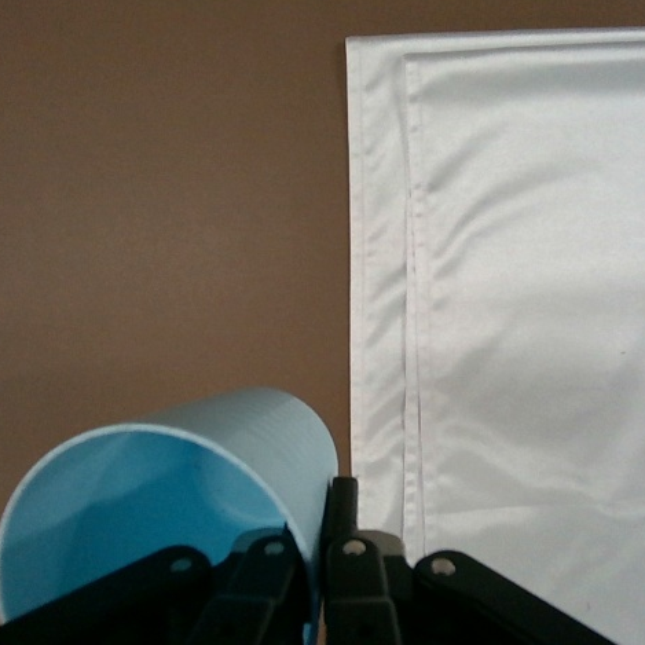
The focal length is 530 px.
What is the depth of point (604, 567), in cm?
43.6
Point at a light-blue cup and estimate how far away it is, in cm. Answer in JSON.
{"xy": [205, 472], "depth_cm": 20.7}
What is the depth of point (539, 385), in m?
0.424
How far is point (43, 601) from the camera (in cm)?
14.0
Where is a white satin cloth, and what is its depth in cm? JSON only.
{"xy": [574, 197], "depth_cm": 41.0}
